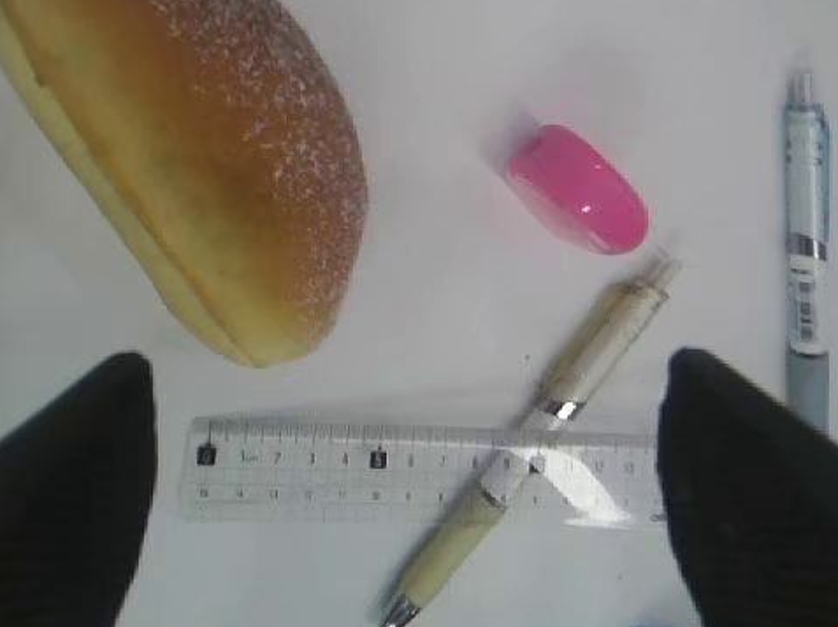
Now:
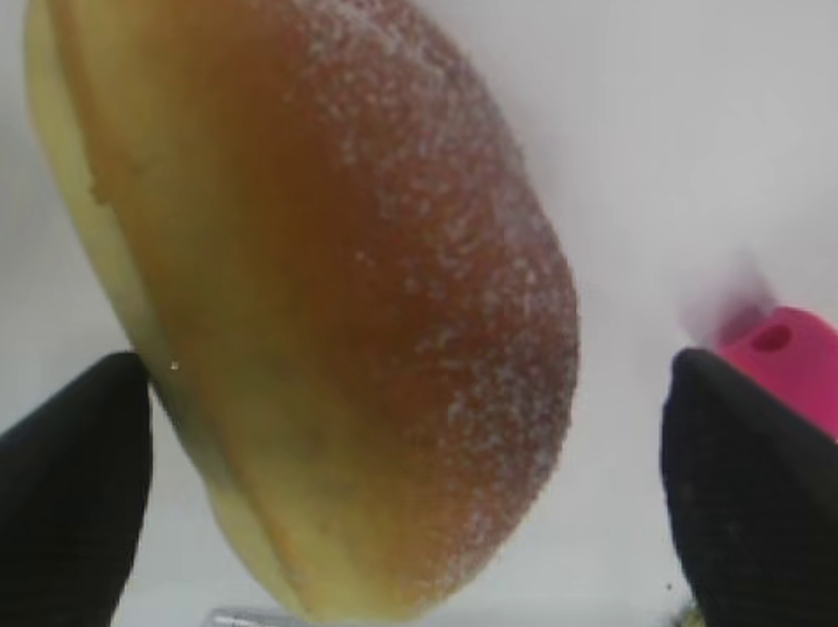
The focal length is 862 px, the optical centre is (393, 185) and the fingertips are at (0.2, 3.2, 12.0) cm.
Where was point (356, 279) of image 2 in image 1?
[196, 101]
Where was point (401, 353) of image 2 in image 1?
[235, 143]
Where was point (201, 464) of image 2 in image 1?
[141, 257]
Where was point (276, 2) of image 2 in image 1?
out of view
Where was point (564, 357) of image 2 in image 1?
[340, 135]
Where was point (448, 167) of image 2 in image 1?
[236, 29]
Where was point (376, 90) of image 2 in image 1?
out of view
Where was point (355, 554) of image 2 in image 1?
[247, 286]
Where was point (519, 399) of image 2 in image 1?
[317, 164]
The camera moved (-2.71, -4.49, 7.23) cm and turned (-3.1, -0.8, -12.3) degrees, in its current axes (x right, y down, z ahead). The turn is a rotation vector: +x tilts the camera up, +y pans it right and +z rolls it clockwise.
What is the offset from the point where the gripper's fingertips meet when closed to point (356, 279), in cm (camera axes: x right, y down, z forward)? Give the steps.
In image 1: (196, 101)
Lens distortion: small
Corrected for the turn = (196, 101) rotated by (3.1, 0.8, 12.3) degrees = (235, 15)
Parallax in y = 15 − 279 = -264 px
Pixels from centre = 15 − 185 = -170 px
Depth = (focal length × move down − pixels from centre × move ahead) / parallax = (862 × (-4.49) − (-170) × 7.23) / (-264) = (-3870.38 − (-1229.1)) / (-264) = -2641.28 / (-264) = 10.0 cm
Right of the camera = (x − centre x) × depth / focal length = (356 − 393) × 10.0 / 862 = -0.4 cm
Down from the camera = (y − centre y) × depth / focal length = (279 − 185) × 10.0 / 862 = 1.1 cm
Offset = (right, down, depth) − fingertips = (-0.4, 1.1, 10.0) − (0.2, 3.2, 12.0) = (-0.6, -2.1, -2.0) cm
Between the fingers? no
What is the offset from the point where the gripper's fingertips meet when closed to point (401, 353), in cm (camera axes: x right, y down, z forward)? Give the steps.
In image 1: (235, 143)
Lens distortion: small
Corrected for the turn = (235, 143) rotated by (3.1, 0.8, 12.3) degrees = (264, 65)
Parallax in y = 65 − 353 = -288 px
Pixels from centre = 65 − 185 = -120 px
Depth = (focal length × move down − pixels from centre × move ahead) / parallax = (862 × (-4.49) − (-120) × 7.23) / (-288) = (-3870.38 − (-867.6)) / (-288) = -3002.78 / (-288) = 10.4 cm
Right of the camera = (x − centre x) × depth / focal length = (401 − 393) × 10.4 / 862 = 0.1 cm
Down from the camera = (y − centre y) × depth / focal length = (353 − 185) × 10.4 / 862 = 2.0 cm
Offset = (right, down, depth) − fingertips = (0.1, 2.0, 10.4) − (0.2, 3.2, 12.0) = (-0.1, -1.2, -1.6) cm
Between the fingers? maybe
